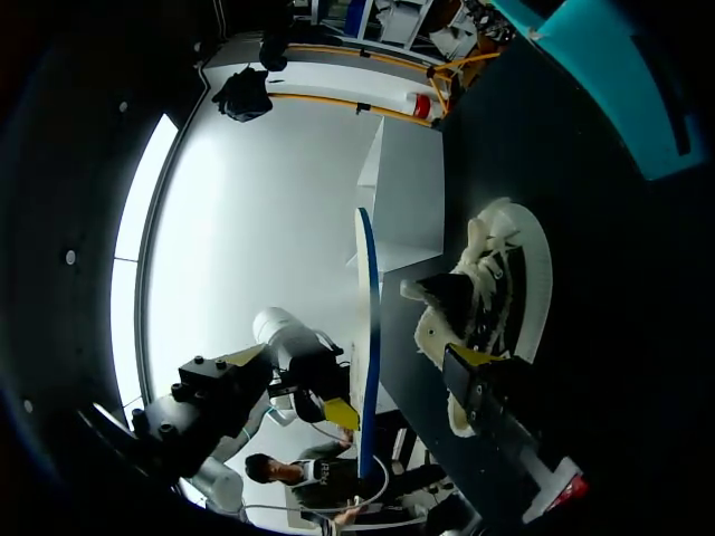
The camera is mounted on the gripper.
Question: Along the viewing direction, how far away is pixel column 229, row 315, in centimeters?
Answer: 151.6 cm.

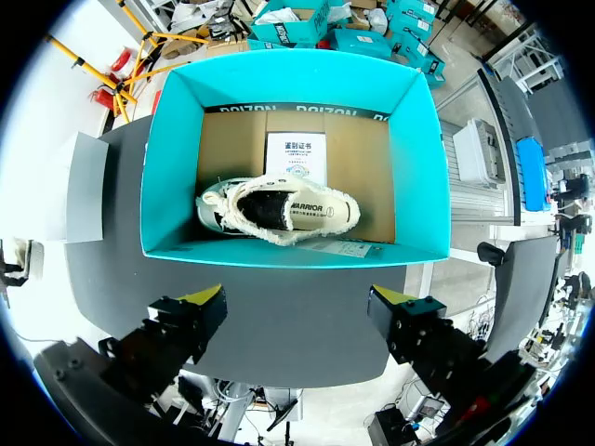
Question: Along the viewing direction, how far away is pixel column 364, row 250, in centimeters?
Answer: 25.1 cm.

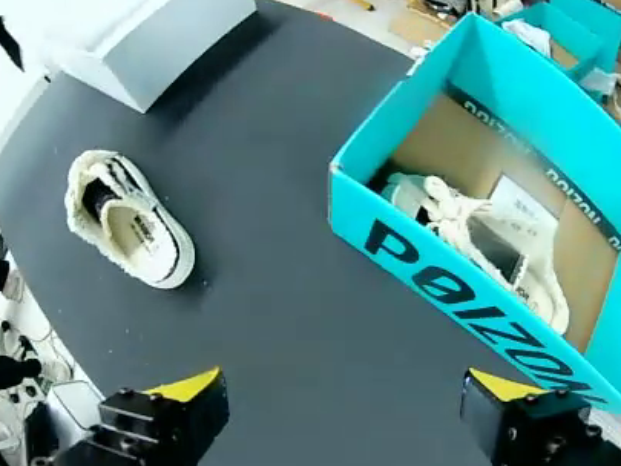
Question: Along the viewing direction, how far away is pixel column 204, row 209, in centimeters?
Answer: 39.6 cm.

